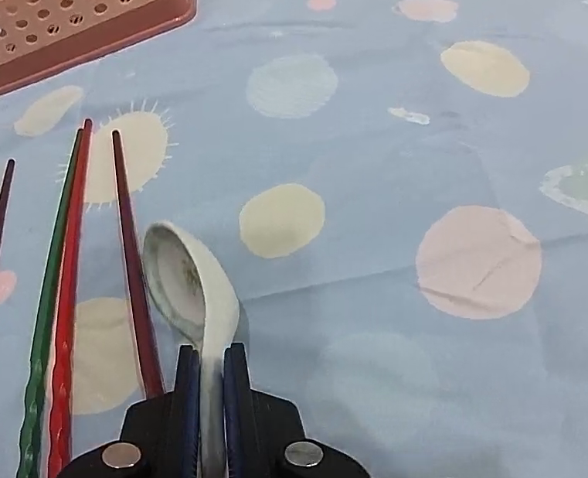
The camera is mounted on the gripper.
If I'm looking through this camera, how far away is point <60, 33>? 11 in
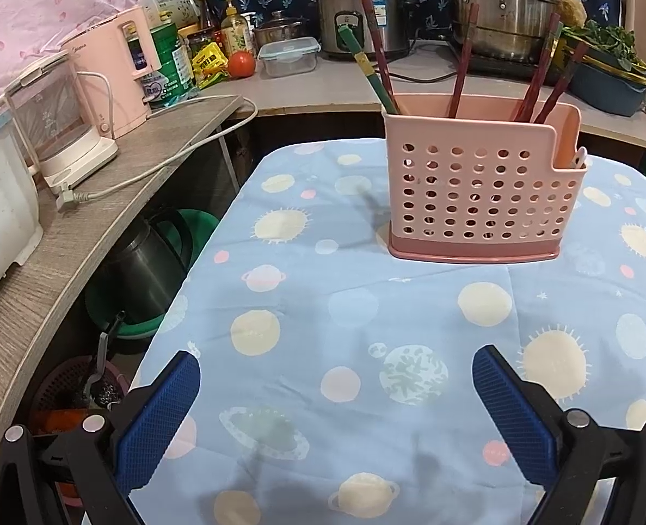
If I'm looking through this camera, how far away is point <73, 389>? 19 in
